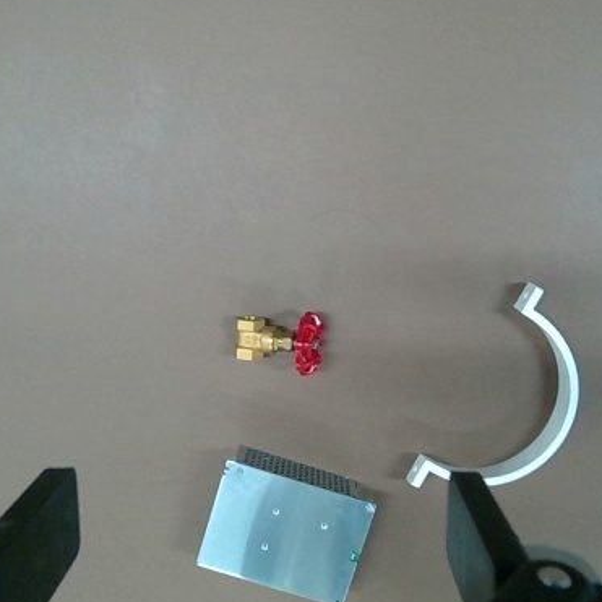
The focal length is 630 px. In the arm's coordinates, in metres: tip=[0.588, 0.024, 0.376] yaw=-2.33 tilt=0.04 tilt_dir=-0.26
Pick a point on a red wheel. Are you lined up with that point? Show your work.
Red wheel: at (310, 343)
Going straight down, the gripper lands at: (298, 321)
Offset right in the image ≈ 0.009 m
Offset up in the image ≈ -0.017 m
Image right, in the arm's axes = (cos(yaw), sin(yaw)) = (cos(-2.33), sin(-2.33)) = (-0.688, -0.725)
Image up, in the arm's axes = (-sin(yaw), cos(yaw)) = (0.725, -0.688)
Move = offset right × image right + offset up × image up = 0.009 × (-0.688, -0.725) + (-0.017) × (0.725, -0.688) = (-0.019, 0.005) m
Target = tip + move = (0.588, 0.024) + (-0.019, 0.005) = (0.569, 0.029) m
Length of the move = √((-0.019)² + 0.005²) = 0.01965 m
Lined up (within 0.02 m)? 0.01965 < 0.02, so yes
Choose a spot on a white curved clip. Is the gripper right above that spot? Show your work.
White curved clip: at (567, 398)
Going straight down, the gripper lands at: (298, 321)
Offset right in the image ≈ 0.224 m
Offset up in the image ≈ -0.072 m
Image right, in the arm's axes = (cos(yaw), sin(yaw)) = (cos(-2.33), sin(-2.33)) = (-0.688, -0.725)
Image up, in the arm's axes = (-sin(yaw), cos(yaw)) = (0.725, -0.688)
Move = offset right × image right + offset up × image up = 0.224 × (-0.688, -0.725) + (-0.072) × (0.725, -0.688) = (-0.206, -0.113) m
Target = tip + move = (0.588, 0.024) + (-0.206, -0.113) = (0.382, -0.089) m
Length of the move = √((-0.206)² + (-0.113)²) = 0.235 m
Lined up (within 0.02 m)? 0.235 ≥ 0.02, so no
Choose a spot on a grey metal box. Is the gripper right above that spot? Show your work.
Grey metal box: at (284, 534)
Going straight down, the gripper lands at: (298, 321)
Offset right in the image ≈ -0.015 m
Offset up in the image ≈ -0.180 m
Image right, in the arm's axes = (cos(yaw), sin(yaw)) = (cos(-2.33), sin(-2.33)) = (-0.688, -0.725)
Image up, in the arm's axes = (-sin(yaw), cos(yaw)) = (0.725, -0.688)
Move = offset right × image right + offset up × image up = -0.015 × (-0.688, -0.725) + (-0.180) × (0.725, -0.688) = (-0.120, 0.135) m
Target = tip + move = (0.588, 0.024) + (-0.120, 0.135) = (0.468, 0.159) m
Length of the move = √((-0.120)² + 0.135²) = 0.181 m
Lined up (within 0.02 m)? 0.181 ≥ 0.02, so no
